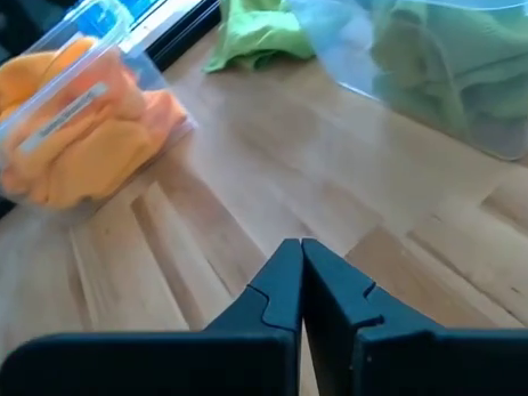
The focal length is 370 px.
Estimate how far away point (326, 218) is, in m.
0.309
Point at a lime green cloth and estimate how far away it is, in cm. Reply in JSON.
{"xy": [260, 31], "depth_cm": 44.4}
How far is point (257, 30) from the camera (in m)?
0.448
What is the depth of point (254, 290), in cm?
7.3
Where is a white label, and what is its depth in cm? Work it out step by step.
Position in the image: (98, 89)
Endpoints: (21, 150), (104, 85)
Size in pixels = √((104 - 21)² + (150 - 85)²) = 105 px
Real size ≈ 10.9 cm
Depth = focal length · real size / size in pixels = 370 · 10.9 / 105 = 38.4 cm
